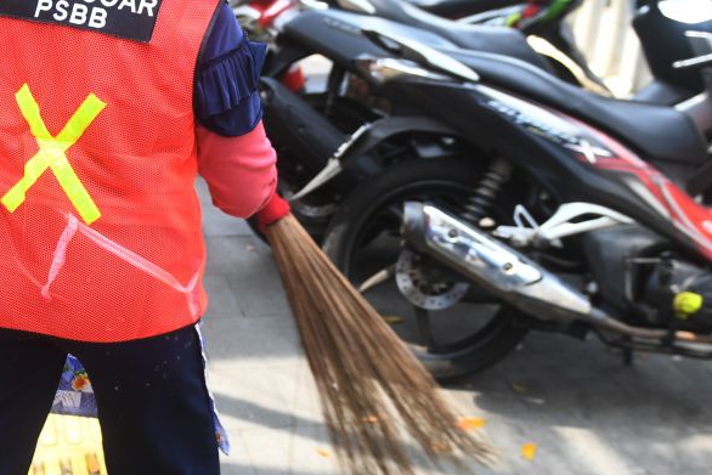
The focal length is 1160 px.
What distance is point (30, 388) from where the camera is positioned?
2326 millimetres

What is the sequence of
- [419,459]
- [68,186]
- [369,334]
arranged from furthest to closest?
[419,459]
[369,334]
[68,186]

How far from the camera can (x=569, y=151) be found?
3.56 m

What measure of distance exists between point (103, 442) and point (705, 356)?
2056mm

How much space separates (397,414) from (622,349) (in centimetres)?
120

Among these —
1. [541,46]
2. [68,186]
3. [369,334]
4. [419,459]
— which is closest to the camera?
[68,186]

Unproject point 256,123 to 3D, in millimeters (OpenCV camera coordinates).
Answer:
(-191, -220, 2234)

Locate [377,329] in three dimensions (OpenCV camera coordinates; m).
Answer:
(0.05, 0.21, 2.66)

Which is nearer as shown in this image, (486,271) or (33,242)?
(33,242)

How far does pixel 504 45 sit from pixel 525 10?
821 mm

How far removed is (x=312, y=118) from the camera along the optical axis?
4129 mm

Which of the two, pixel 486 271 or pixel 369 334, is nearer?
pixel 369 334

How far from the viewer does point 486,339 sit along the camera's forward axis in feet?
12.6

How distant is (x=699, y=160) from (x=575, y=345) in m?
0.81

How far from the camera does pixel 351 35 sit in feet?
12.5

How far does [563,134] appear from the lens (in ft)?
11.7

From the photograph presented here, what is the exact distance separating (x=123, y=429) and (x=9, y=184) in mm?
578

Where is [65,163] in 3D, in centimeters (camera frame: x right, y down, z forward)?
(-52, -13, 208)

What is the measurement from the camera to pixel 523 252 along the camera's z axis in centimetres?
367

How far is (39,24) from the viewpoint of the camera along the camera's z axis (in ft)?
6.69

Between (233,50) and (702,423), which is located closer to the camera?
(233,50)

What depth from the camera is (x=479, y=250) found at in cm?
349

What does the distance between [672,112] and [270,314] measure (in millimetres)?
1577
